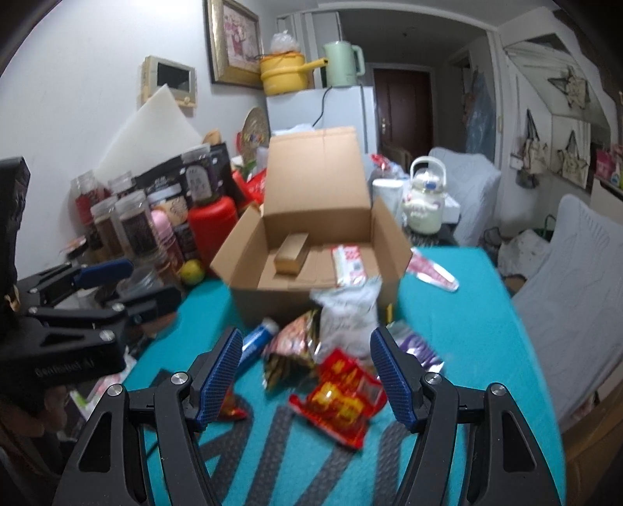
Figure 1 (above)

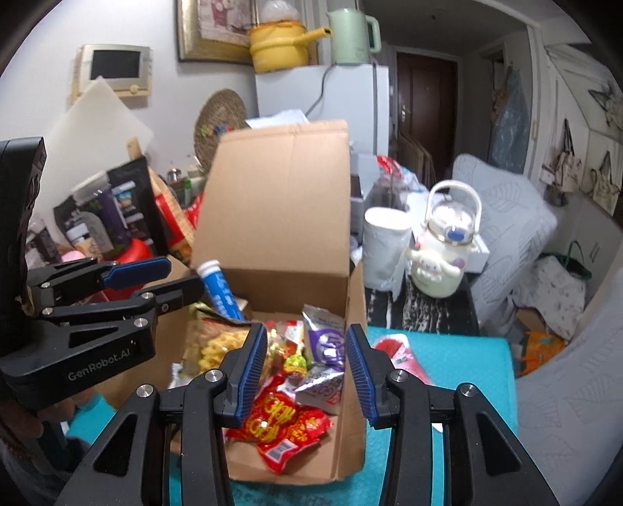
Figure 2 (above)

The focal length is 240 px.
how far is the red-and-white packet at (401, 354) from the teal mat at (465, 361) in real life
0.097 m.
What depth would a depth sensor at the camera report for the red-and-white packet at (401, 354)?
0.282 m.
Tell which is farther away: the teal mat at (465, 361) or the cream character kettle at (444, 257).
The cream character kettle.
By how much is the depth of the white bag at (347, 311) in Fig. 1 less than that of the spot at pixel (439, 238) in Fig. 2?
0.061 m.
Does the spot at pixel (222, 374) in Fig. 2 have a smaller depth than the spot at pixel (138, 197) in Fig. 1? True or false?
True.
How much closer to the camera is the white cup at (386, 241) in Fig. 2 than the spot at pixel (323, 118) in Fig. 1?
0.605 m.
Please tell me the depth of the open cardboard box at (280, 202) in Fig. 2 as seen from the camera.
0.325 m.
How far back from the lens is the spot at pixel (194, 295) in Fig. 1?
0.451 m.
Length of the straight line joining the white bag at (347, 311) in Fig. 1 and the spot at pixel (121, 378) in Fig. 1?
0.378 m.
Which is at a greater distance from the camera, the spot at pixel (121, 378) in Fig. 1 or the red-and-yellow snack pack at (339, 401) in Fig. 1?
The spot at pixel (121, 378) in Fig. 1.
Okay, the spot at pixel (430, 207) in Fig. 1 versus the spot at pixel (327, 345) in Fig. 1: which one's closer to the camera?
The spot at pixel (327, 345) in Fig. 1.
